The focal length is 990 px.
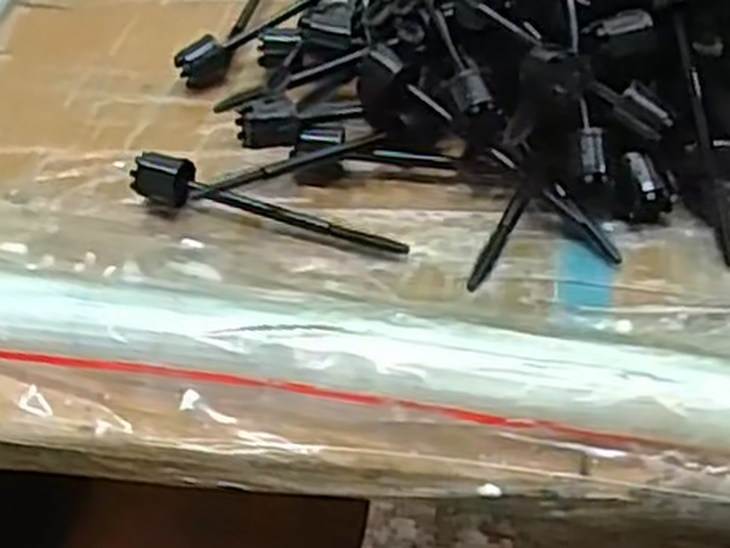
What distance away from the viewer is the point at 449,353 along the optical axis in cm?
23.3

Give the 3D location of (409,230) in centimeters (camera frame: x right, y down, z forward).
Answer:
(1.3, -1.3, 29.2)

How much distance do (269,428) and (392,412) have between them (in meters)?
0.031

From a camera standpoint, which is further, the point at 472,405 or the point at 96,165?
the point at 96,165

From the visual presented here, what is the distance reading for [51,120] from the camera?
1.133ft

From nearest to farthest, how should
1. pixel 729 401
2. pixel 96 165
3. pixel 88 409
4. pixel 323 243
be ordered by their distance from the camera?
pixel 729 401 < pixel 88 409 < pixel 323 243 < pixel 96 165

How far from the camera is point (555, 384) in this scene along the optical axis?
0.740 ft

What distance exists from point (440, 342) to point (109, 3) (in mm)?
245

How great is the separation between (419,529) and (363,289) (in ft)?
0.286

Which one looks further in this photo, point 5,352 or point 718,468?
point 5,352

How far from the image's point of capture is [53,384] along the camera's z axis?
254 millimetres

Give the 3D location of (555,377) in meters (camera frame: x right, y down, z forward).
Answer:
(0.042, 0.023, 0.226)

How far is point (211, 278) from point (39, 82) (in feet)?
0.461

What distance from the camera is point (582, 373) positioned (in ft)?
0.739

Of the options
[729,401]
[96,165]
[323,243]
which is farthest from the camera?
[96,165]

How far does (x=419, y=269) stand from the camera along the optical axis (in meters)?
0.280

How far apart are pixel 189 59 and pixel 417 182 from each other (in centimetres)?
10.0

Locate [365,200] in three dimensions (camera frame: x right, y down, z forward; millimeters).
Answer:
(0, -22, 304)

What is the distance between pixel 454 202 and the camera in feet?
0.986

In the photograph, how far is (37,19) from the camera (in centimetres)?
39.9

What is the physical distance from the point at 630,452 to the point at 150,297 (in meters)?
0.124

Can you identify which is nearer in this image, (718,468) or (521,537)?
(718,468)

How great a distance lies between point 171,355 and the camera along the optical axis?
0.811ft
